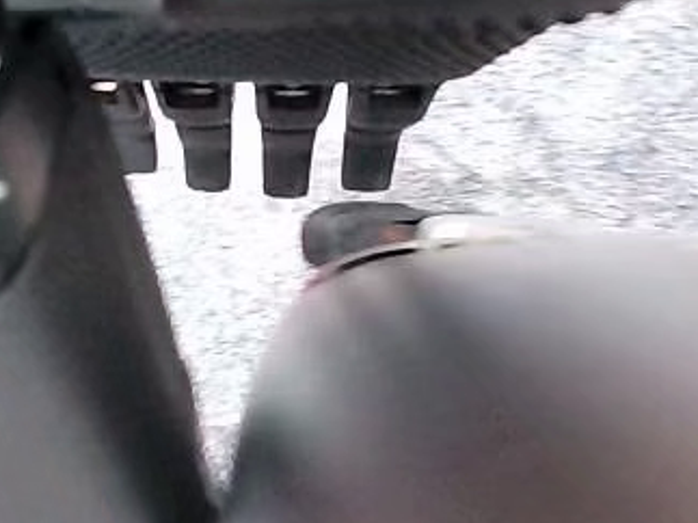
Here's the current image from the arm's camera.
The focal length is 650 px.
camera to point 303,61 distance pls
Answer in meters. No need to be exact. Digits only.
0.08

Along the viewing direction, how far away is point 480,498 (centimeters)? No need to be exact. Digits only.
9

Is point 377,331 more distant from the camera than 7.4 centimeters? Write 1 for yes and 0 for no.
1

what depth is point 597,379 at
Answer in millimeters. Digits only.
111

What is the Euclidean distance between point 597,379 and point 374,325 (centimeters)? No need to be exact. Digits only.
4

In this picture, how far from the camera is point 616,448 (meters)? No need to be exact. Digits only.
0.10

